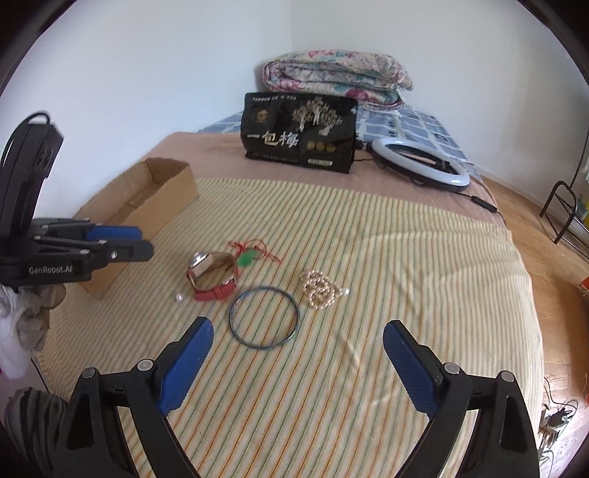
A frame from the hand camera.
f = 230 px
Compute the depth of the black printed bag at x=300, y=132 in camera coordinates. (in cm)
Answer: about 39.4 centimeters
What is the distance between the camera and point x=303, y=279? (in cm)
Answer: about 24.6 centimeters
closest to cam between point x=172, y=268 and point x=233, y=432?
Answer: point x=233, y=432
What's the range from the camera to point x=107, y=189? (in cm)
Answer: about 31.8 centimeters
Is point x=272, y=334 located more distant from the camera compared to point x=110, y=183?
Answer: no
